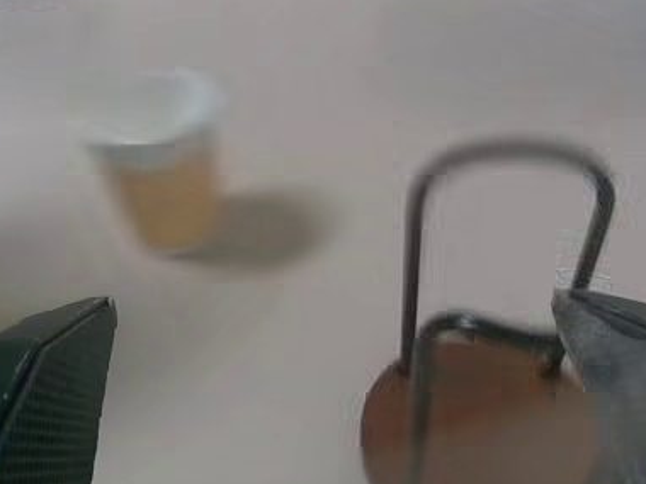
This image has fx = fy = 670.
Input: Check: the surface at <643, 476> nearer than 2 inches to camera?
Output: nope
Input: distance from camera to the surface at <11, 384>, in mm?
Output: around 67 millimetres
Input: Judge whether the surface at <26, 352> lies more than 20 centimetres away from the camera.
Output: nope
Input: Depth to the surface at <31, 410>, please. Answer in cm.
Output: around 6.8 centimetres
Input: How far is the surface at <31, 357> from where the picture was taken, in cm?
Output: around 7.2 centimetres
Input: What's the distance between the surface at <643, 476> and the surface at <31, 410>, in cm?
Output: around 7.1 centimetres
